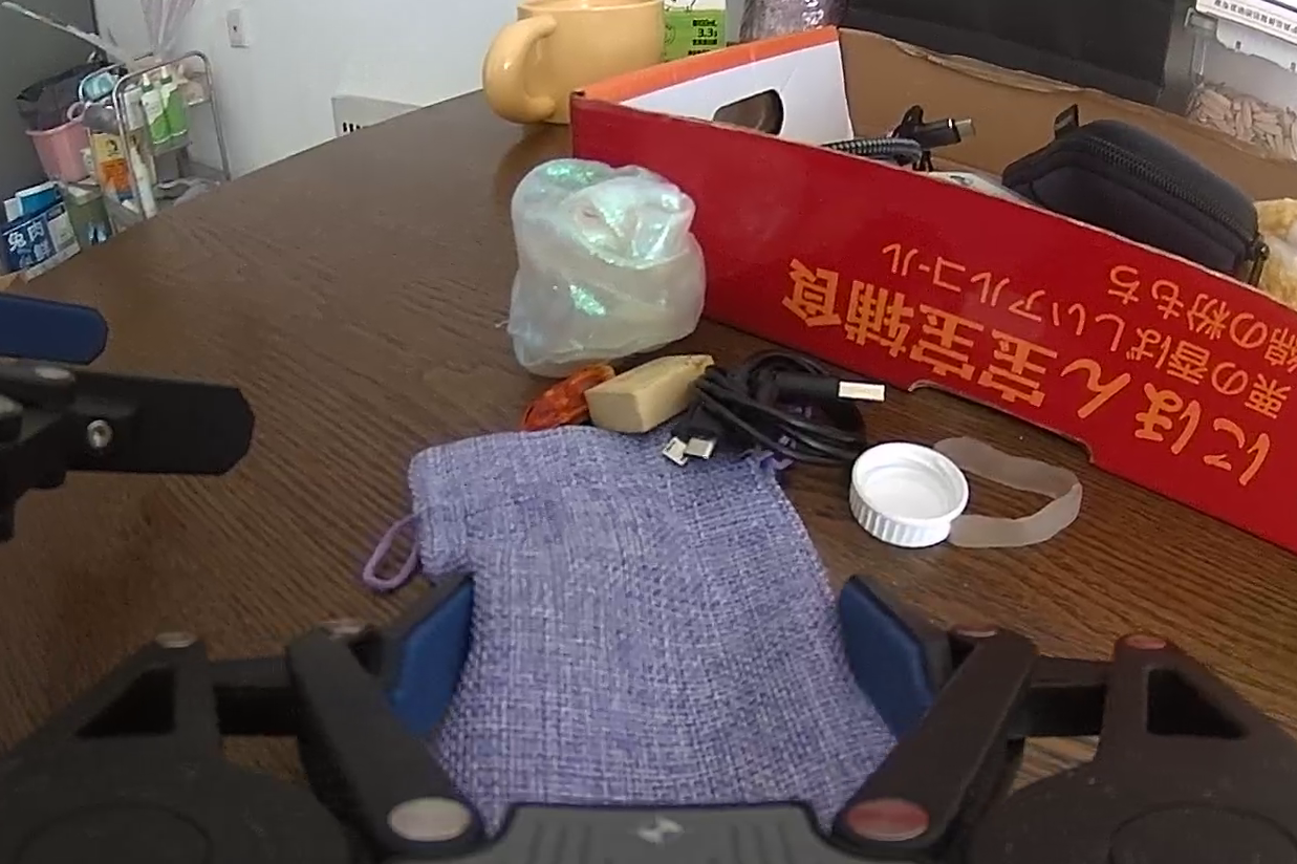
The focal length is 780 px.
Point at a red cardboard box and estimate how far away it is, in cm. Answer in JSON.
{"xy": [1193, 385], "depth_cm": 17.2}
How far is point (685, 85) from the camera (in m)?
0.30
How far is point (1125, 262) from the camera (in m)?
0.17
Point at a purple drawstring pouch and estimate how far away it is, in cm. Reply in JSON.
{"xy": [651, 641], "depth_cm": 15.3}
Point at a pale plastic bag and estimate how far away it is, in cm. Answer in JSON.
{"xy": [610, 281], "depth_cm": 20.6}
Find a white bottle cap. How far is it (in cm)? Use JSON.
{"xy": [908, 490], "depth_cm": 18.8}
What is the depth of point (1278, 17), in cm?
32.7
